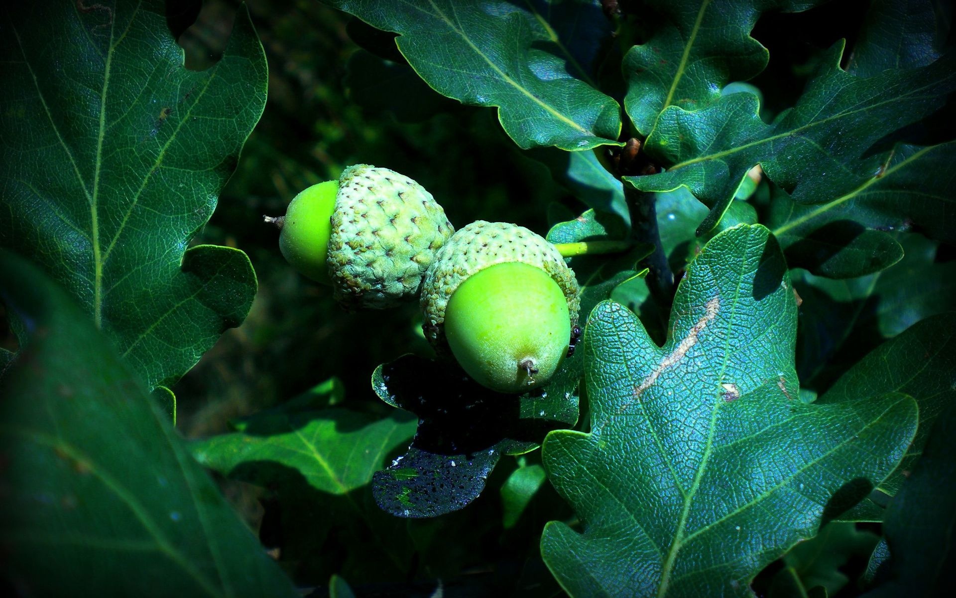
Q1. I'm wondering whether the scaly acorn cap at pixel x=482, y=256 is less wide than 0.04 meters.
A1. Yes

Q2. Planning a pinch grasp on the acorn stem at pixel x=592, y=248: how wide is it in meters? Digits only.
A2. 0.002

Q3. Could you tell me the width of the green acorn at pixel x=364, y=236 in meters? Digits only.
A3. 0.019

